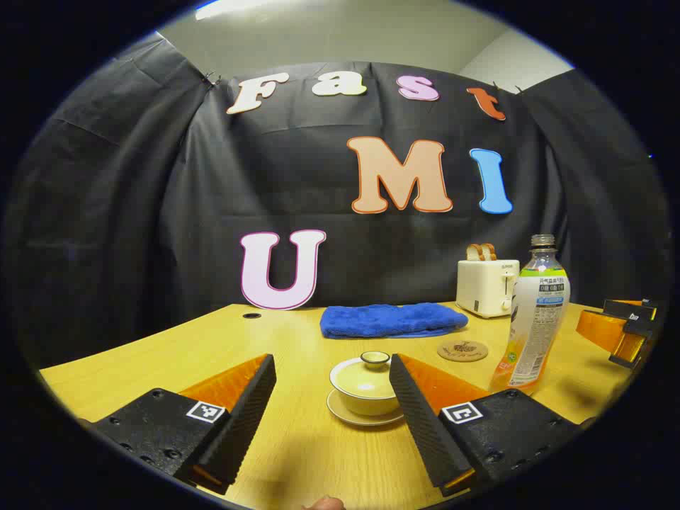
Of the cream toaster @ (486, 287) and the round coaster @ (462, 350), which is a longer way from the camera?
The cream toaster.
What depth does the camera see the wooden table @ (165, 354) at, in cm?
About 26.1 cm.
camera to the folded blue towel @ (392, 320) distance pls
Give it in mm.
About 463 mm.
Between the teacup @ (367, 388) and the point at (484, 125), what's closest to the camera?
The teacup @ (367, 388).
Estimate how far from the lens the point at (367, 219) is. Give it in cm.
About 72.7 cm.
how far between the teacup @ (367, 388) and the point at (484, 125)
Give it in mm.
About 1156 mm.
